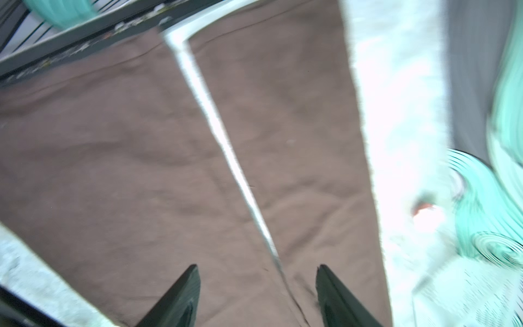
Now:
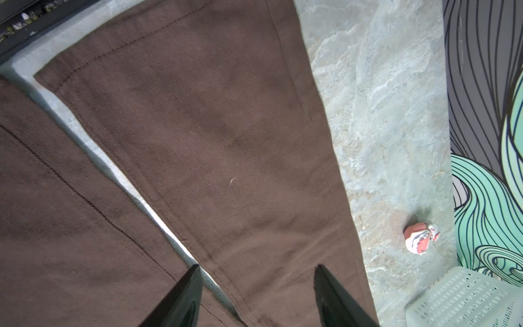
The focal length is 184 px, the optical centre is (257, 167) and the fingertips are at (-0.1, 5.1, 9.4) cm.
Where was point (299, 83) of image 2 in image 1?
[343, 71]
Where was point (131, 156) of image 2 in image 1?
[227, 110]
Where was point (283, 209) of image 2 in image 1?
[323, 173]
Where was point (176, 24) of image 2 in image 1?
[274, 19]
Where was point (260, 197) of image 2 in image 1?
[308, 159]
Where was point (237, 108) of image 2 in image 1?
[301, 84]
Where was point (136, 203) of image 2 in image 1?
[223, 148]
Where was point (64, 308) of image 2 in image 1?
[155, 233]
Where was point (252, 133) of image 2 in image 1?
[308, 105]
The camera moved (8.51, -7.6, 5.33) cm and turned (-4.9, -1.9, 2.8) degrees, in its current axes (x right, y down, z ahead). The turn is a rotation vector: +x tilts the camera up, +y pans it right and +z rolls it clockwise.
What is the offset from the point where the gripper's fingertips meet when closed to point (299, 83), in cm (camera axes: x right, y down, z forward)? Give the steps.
Match in image 1: (343, 71)
Lens distortion: small
Without the rotation = (343, 71) rotated by (4.9, 1.9, -2.8) degrees = (350, 44)
Parallax in x = 350 - 299 = 51 px
Pixels from centre = 350 - 257 = 93 px
Depth = (focal length · move right - pixels from centre · move ahead) / parallax = (184 · 8.51 - 93 · 5.33) / 51 = (1565.84 - 495.69) / 51 = 1070.15 / 51 = 21.0 cm
Right of the camera ≈ 4.8 cm
Down from the camera ≈ -9.1 cm
Offset = (right, down, depth) - fingertips = (4.8, -9.1, 21.0) - (-0.1, 5.1, 9.4) = (4.9, -14.2, 11.6) cm
If I closed now, would that point be between the fingertips? no
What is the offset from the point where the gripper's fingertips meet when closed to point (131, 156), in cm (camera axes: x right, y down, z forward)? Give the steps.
Match in image 1: (227, 110)
Lens distortion: small
Without the rotation = (227, 110) rotated by (4.9, 1.9, -2.8) degrees = (229, 94)
Parallax in x = 229 - 131 = 98 px
Pixels from centre = 229 - 257 = -28 px
Depth = (focal length · move right - pixels from centre · move ahead) / parallax = (184 · 8.51 - (-28) · 5.33) / 98 = (1565.84 - (-149.24)) / 98 = 1715.08 / 98 = 17.5 cm
Right of the camera ≈ -12.1 cm
Down from the camera ≈ -1.0 cm
Offset = (right, down, depth) - fingertips = (-12.1, -1.0, 17.5) - (-0.1, 5.1, 9.4) = (-12.0, -6.1, 8.1) cm
If I closed now, would that point be between the fingertips? no
